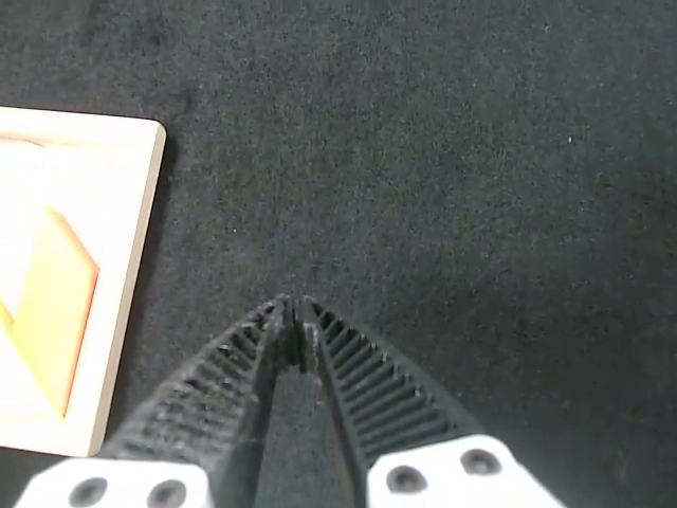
Prompt: The point at 147,433 or the point at 396,329: which one is farther away from the camera?
Response: The point at 396,329

Prompt: Straight-line distance, the point at 303,96 to the point at 396,329, in centimeters?
Response: Roughly 9.8 cm

Prompt: Does the point at 24,253 lie beyond 40 cm of the camera?
Response: No

